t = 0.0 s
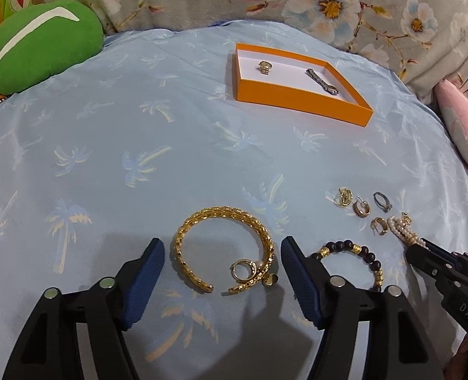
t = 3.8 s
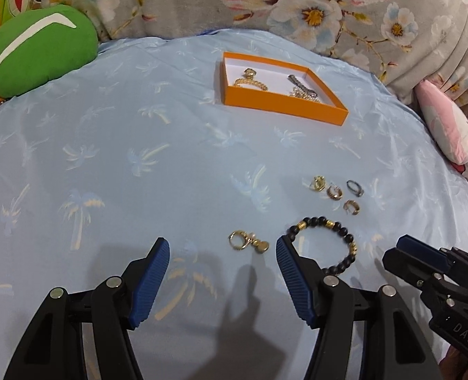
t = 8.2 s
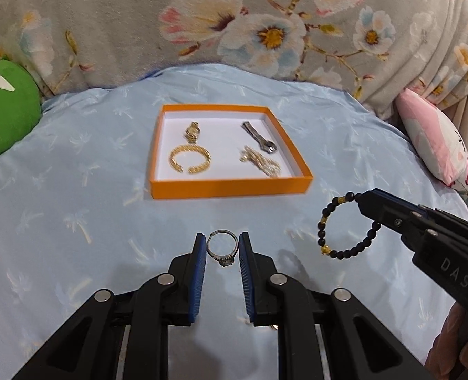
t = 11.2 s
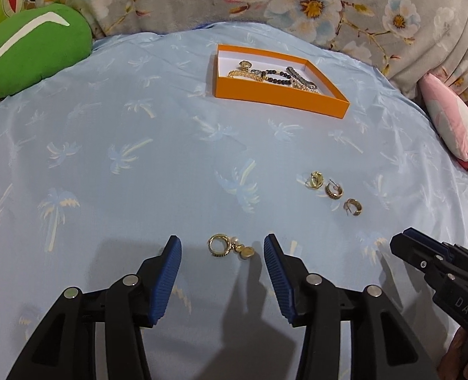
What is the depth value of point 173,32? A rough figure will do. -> That's 428 mm.
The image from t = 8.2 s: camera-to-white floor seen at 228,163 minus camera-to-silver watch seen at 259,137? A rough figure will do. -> Depth difference is -50 mm.
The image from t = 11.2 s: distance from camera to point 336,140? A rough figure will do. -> I'd say 246 mm.
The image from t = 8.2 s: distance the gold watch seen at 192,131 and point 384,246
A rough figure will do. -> About 344 mm apart.
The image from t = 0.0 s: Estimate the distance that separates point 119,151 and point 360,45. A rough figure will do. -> roughly 684 mm
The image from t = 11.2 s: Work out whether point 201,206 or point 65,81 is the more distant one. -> Point 65,81 is further.
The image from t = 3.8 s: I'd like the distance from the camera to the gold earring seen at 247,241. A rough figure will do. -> The camera is 153 mm from the gold earring seen at 247,241.
